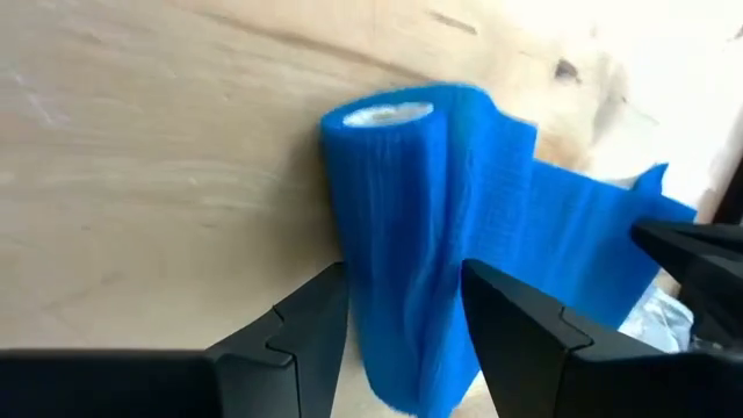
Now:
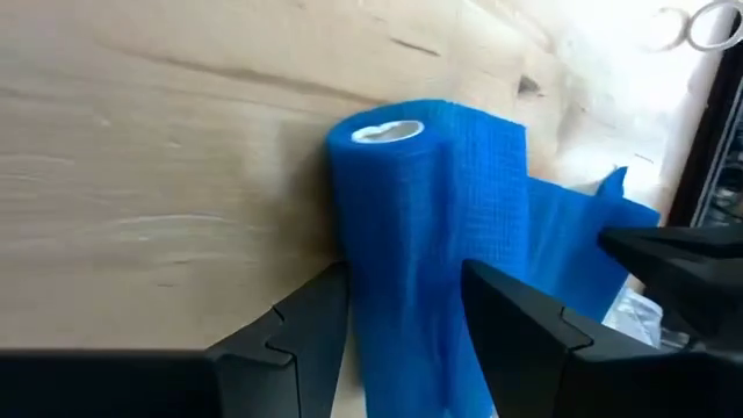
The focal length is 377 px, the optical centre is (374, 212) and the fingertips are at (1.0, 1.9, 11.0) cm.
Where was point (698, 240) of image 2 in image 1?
[738, 240]
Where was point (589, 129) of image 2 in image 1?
[629, 120]
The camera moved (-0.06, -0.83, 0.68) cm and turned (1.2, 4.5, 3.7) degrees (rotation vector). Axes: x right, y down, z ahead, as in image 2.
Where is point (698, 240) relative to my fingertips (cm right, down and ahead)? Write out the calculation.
Same point in image 1: (738, 240)
Lens distortion: small
With the camera's turn undone = (738, 240) rotated by (-1.2, -4.5, -3.7) degrees = (686, 225)
Parallax in y = 225 - 240 = -15 px
Pixels from centre = 225 - 212 = 13 px
Depth = (focal length * move down - pixels from centre * move ahead) / parallax = (377 * (-0.83) - 13 * 0.68) / (-15) = (-312.91 - 8.84) / (-15) = -321.75 / (-15) = 21.4 cm
Right of the camera ~ 18.6 cm
Down from the camera ~ 1.7 cm
From the fingertips = (right, down, depth) - fingertips = (18.6, 1.7, 21.4) - (1.0, 1.9, 11.0) = (17.6, -0.2, 10.4) cm
Would closing now pinch that exact spot? no
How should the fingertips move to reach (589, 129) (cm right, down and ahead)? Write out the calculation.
Same point in image 1: (629, 120)
Lens distortion: small
With the camera's turn undone = (629, 120) rotated by (-1.2, -4.5, -3.7) degrees = (581, 118)
Parallax in y = 118 - 129 = -11 px
Pixels from centre = 118 - 212 = -94 px
Depth = (focal length * move down - pixels from centre * move ahead) / parallax = (377 * (-0.83) - (-94) * 0.68) / (-11) = (-312.91 - (-63.92)) / (-11) = -248.99 / (-11) = 22.6 cm
Right of the camera = (x - centre x) * depth / focal length = (589 - 374) * 22.6 / 377 = 12.9 cm
Down from the camera = (y - centre y) * depth / focal length = (129 - 212) * 22.6 / 377 = -5.0 cm
From the fingertips = (right, down, depth) - fingertips = (12.9, -5.0, 22.6) - (1.0, 1.9, 11.0) = (11.9, -6.9, 11.6) cm
Would closing now pinch that exact spot? no
